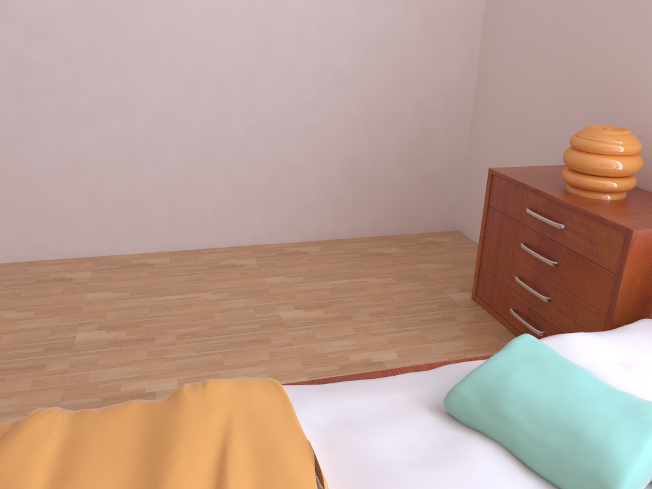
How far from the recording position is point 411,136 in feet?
10.6

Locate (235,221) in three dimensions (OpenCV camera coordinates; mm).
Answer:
(-500, -128, 3113)

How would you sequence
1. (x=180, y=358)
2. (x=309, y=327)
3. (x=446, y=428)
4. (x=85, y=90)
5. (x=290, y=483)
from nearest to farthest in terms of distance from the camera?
(x=290, y=483) → (x=446, y=428) → (x=180, y=358) → (x=309, y=327) → (x=85, y=90)

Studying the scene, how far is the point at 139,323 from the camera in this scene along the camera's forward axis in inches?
91.4

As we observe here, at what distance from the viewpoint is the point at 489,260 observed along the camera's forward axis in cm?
247

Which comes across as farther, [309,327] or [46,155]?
[46,155]

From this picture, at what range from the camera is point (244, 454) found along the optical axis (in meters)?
1.15

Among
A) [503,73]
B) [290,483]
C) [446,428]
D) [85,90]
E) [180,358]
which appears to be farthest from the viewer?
[503,73]

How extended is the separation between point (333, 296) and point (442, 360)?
26.0 inches

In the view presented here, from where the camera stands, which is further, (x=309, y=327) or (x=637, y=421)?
(x=309, y=327)

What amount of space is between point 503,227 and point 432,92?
1144 mm

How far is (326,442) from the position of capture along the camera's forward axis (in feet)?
4.08

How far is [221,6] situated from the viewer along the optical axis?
2.72 meters

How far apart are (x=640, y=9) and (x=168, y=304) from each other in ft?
7.28

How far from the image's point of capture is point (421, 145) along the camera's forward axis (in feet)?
10.7

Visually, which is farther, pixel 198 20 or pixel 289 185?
pixel 289 185

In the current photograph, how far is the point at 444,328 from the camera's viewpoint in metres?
2.36

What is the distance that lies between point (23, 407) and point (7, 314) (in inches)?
28.2

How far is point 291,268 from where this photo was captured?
2902 millimetres

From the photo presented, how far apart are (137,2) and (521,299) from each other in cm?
216

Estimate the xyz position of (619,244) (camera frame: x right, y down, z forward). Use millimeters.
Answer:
(909, 1, 1750)

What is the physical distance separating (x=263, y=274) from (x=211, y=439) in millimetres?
1648

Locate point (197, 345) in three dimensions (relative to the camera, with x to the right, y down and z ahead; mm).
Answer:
(-495, 389, 2177)
